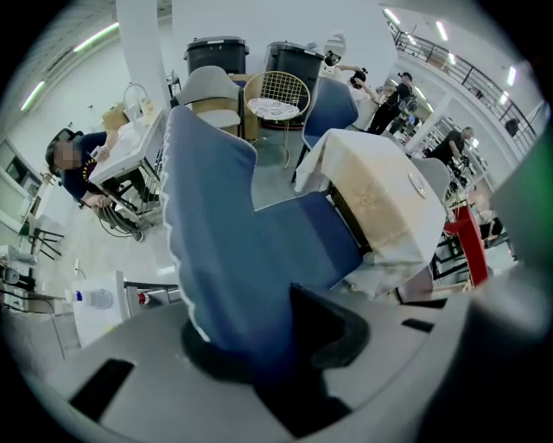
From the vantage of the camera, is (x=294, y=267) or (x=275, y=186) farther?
(x=275, y=186)

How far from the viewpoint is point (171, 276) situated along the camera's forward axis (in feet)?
2.931

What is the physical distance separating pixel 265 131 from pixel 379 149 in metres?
1.405

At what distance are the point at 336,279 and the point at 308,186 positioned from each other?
20.49 inches

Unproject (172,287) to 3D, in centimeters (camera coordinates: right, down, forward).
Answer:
(-58.0, 37.7, 59.0)

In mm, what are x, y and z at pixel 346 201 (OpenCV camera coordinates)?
(308, -88, 503)

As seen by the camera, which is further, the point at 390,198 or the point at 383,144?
the point at 383,144

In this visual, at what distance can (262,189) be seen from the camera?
1.052 m

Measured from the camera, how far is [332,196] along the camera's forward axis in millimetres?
725

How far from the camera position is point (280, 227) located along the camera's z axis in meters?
0.468

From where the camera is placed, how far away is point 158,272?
88.2cm

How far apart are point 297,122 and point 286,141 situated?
0.468 m

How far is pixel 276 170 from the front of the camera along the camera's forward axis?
1.178m

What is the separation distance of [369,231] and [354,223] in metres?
0.194

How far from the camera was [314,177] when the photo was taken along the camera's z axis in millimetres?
658

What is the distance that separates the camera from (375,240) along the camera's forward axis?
1.347 feet

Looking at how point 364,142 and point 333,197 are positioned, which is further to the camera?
point 333,197

